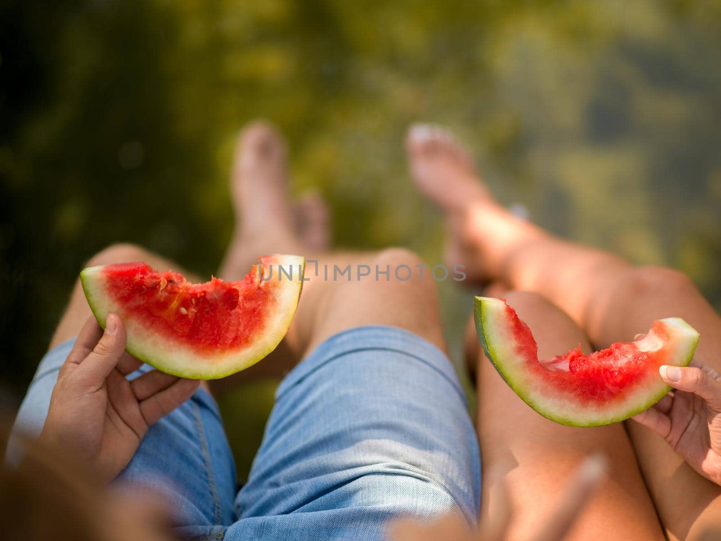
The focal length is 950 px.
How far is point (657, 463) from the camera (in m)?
0.96
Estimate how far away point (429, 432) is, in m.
0.96
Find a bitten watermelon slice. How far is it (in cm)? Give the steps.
Pixel: (580, 372)
Opposite edges: (486, 355), (688, 364)
Apparent size = √((688 - 486)² + (364 - 355)²) = 202 px
Physical size ≈ 19.5 cm
Distance = focal length × physical size / apparent size = 950 × 19.5 / 202 = 91.7 cm
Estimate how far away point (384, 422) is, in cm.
95.5
